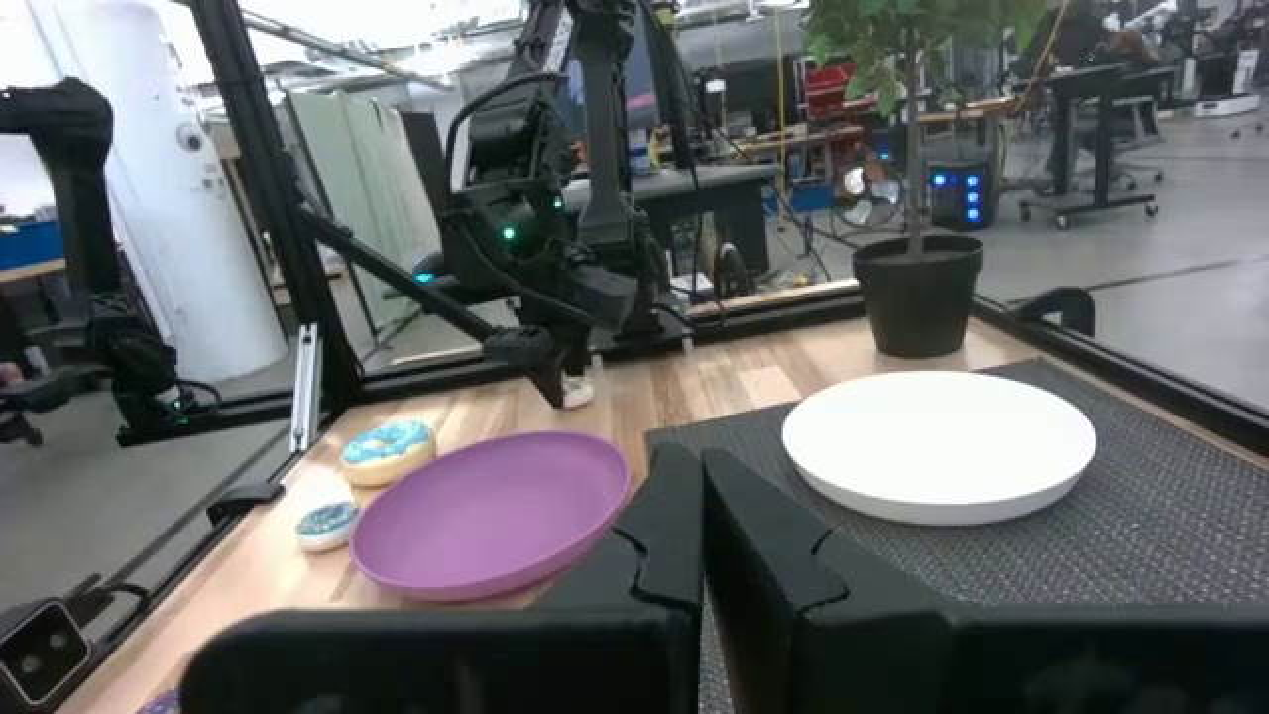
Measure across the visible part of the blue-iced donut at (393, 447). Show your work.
Actual size ≈ 7.7 cm
Edges: (343, 474), (428, 432)
Apparent size = √((428 − 343)² + (474 − 432)²) = 95 px
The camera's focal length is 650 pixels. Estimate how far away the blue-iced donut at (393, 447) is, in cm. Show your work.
Depth = focal length × actual size ÷ apparent size = 650 × 7.7 ÷ 95 = 52.7 cm
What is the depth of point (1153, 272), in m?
2.69
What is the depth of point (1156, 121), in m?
3.88
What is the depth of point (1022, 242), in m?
3.44
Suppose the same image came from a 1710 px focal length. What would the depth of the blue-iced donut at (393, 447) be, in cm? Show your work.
Depth = focal length × actual size ÷ apparent size = 1710 × 7.7 ÷ 95 = 138.6 cm
